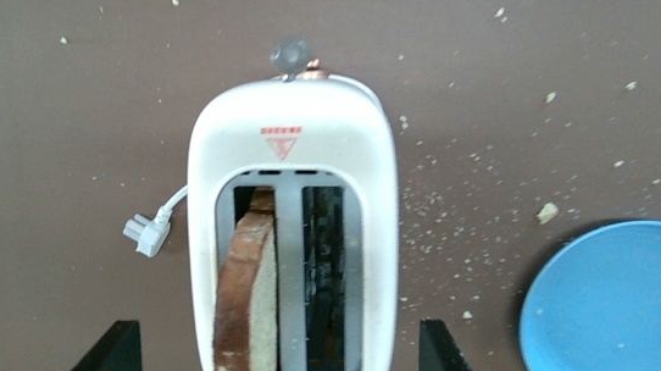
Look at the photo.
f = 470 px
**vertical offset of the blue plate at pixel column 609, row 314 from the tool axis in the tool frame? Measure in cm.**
Go 11.1 centimetres down.

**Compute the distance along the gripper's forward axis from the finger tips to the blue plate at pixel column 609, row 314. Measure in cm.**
26.1 centimetres from the fingertips.

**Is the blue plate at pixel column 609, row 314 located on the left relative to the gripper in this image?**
no

